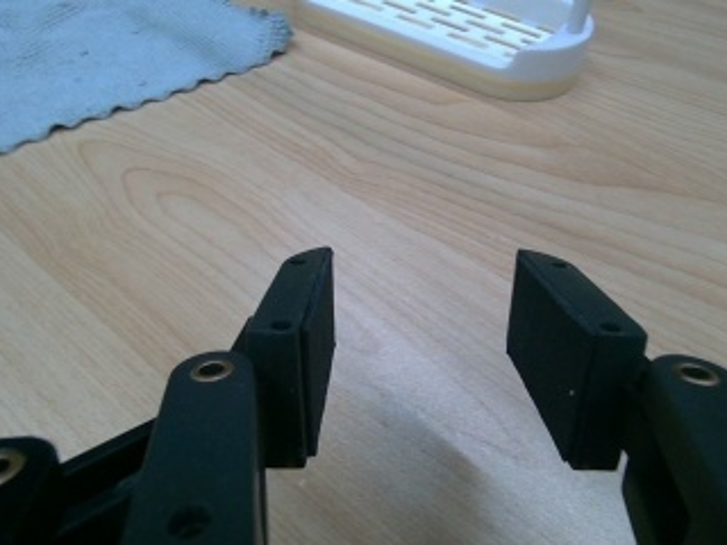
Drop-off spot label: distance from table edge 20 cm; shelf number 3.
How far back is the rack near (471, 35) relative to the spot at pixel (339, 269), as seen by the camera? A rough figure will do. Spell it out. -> eight centimetres
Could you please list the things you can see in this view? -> Cloth, white slotted rack, wooden table, black gripper jaws
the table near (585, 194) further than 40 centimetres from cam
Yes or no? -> no
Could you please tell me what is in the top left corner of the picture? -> A blue cloth
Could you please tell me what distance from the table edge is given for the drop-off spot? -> The drop-off spot is given as 20 cm from the table edge.
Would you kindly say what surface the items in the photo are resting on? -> A light wooden table
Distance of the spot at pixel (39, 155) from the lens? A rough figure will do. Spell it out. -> twenty centimetres
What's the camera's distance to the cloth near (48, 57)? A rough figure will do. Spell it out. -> twenty-five centimetres
